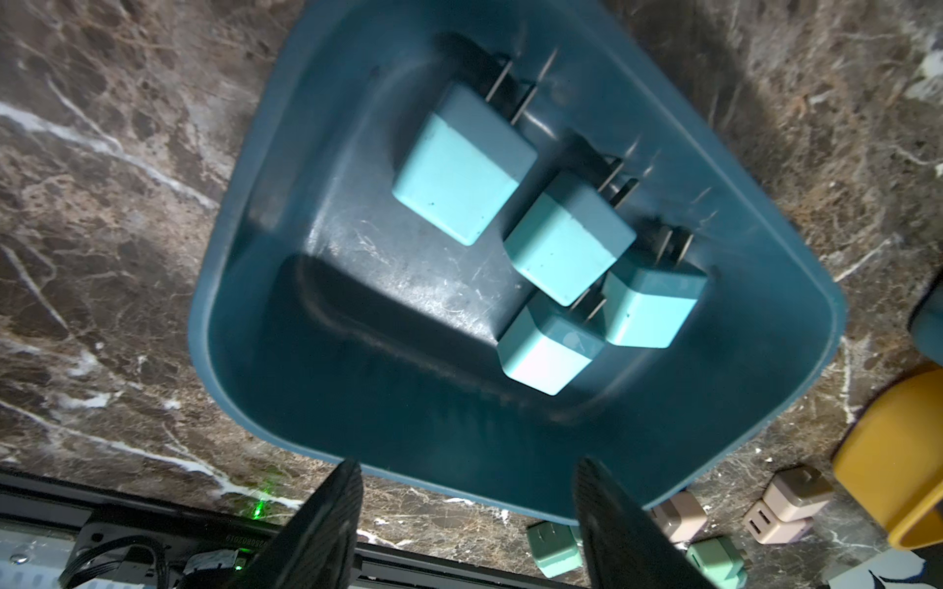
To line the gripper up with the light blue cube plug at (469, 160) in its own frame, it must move 3 inches up.
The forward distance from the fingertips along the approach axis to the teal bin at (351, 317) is 3 inches.
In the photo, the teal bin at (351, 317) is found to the left of the gripper.
